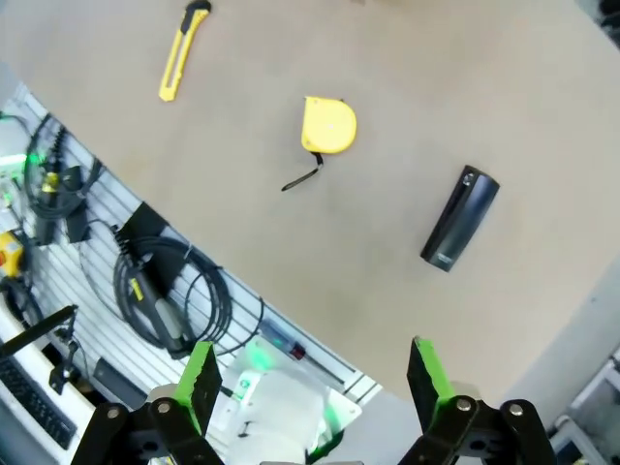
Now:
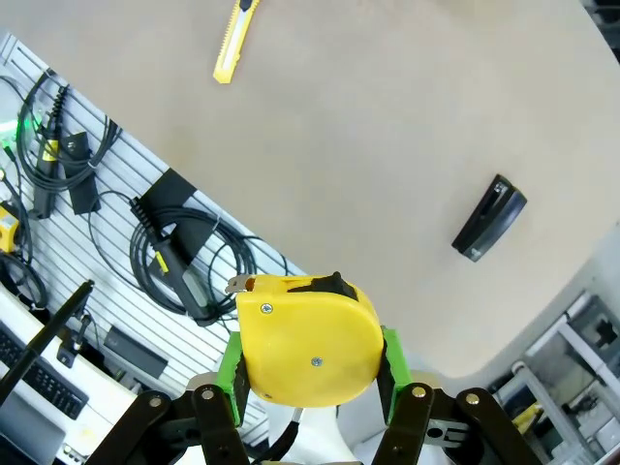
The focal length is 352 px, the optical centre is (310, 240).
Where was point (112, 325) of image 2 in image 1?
[101, 357]
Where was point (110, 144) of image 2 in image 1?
[97, 176]
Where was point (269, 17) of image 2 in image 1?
[208, 36]
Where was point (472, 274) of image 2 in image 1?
[454, 292]
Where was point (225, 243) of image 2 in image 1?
[199, 273]
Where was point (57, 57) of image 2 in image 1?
[45, 91]
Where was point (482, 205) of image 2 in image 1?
[451, 203]
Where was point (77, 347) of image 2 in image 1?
[66, 374]
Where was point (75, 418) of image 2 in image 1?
[65, 447]
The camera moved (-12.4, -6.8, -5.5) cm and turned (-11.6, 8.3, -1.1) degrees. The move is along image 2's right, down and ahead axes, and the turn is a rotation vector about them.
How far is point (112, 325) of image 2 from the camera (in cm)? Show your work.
Same point in image 1: (101, 357)
Lens distortion: too large to triangulate
Depth ~ 66.6 cm
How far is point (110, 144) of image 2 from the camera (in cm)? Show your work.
Same point in image 1: (97, 176)
Lens distortion: too large to triangulate
Depth ~ 51.4 cm
